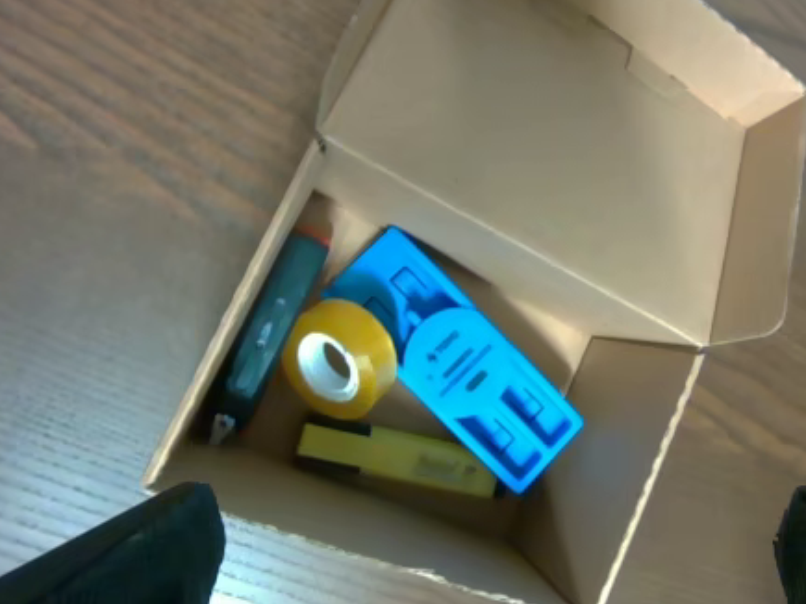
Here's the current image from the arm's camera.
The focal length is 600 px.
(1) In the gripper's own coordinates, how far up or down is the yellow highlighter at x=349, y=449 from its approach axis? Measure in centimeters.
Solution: 12.6 centimeters down
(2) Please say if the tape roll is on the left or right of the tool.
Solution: Left
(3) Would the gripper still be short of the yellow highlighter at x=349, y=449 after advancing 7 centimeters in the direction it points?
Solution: Yes
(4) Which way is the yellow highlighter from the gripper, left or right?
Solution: Left
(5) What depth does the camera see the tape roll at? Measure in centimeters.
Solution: 28.3 centimeters
